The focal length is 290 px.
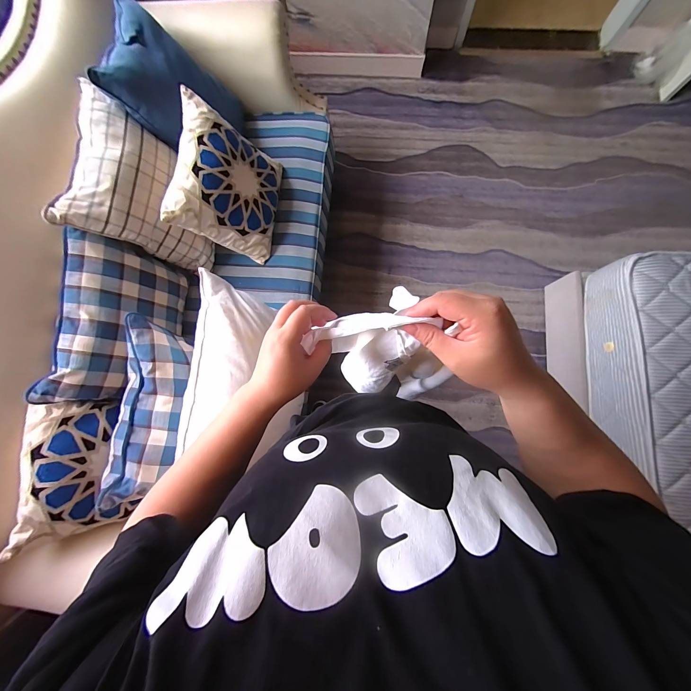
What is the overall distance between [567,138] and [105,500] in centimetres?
250.7

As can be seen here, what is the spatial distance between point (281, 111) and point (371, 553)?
1534mm

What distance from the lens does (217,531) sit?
8.15 inches

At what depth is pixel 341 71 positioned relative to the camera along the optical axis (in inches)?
65.45

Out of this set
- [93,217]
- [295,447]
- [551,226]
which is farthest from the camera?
[551,226]

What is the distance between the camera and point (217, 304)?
0.779m

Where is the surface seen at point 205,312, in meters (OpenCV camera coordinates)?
(-0.381, -0.091, 0.787)

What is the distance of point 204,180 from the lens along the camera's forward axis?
881mm

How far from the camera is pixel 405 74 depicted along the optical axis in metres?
1.623

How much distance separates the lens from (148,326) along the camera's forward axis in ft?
2.584

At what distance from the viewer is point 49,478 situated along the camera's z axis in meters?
0.731

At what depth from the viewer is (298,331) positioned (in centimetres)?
32.6

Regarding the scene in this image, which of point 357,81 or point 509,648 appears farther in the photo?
point 357,81

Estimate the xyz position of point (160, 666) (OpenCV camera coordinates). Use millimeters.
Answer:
(-93, 162, 146)

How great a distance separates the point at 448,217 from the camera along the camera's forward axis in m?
1.560

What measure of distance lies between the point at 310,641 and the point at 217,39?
1.513 metres

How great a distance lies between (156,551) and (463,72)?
2.416 meters

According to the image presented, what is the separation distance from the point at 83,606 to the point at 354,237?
1467 millimetres

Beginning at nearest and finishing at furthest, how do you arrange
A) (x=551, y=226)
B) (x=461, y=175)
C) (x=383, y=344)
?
(x=383, y=344)
(x=551, y=226)
(x=461, y=175)

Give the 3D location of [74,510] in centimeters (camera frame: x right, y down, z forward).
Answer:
(-71.5, 43.5, 76.6)

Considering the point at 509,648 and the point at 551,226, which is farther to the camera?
the point at 551,226

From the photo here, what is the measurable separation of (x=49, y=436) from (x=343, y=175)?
148.8 cm

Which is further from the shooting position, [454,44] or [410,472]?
[454,44]
